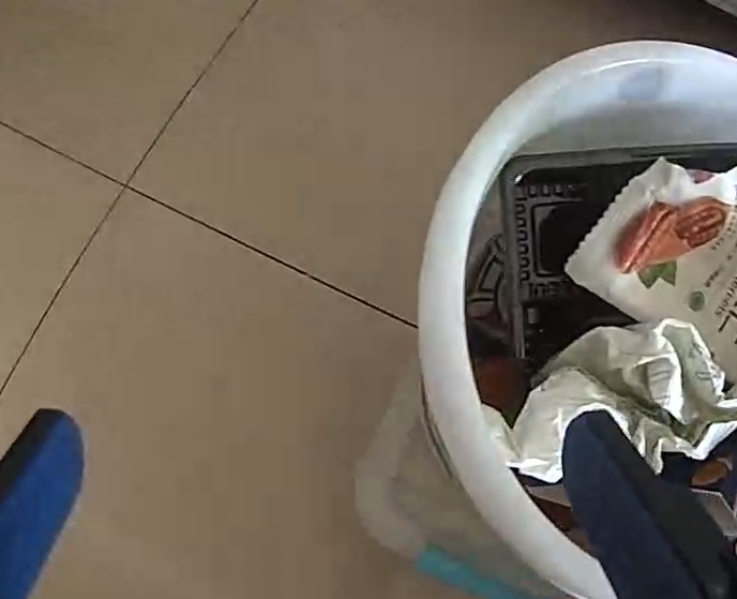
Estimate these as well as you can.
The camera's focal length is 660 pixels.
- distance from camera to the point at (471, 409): 16.5 cm
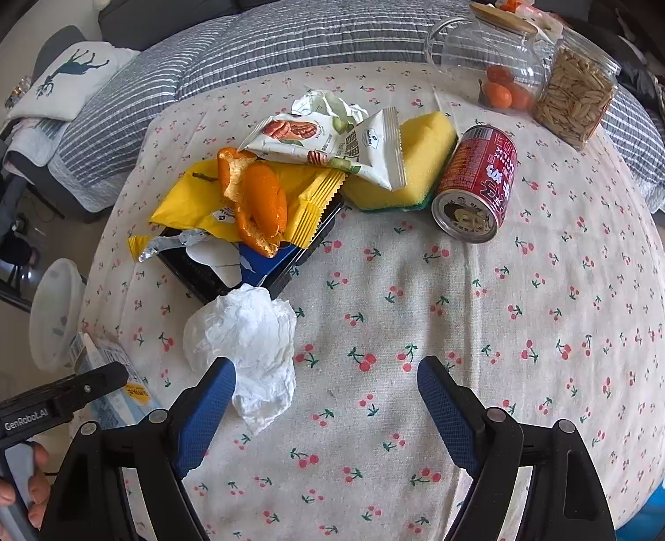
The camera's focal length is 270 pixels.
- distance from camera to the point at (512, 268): 17.2 cm
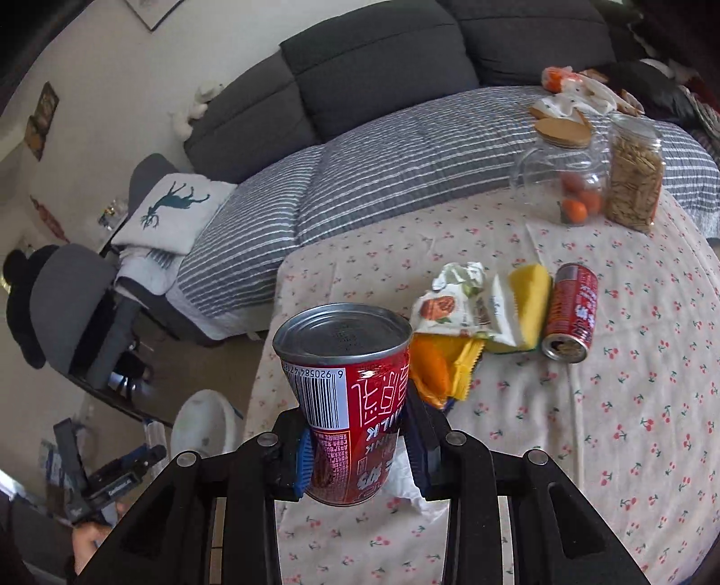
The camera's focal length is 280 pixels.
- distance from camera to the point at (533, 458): 6.2 cm
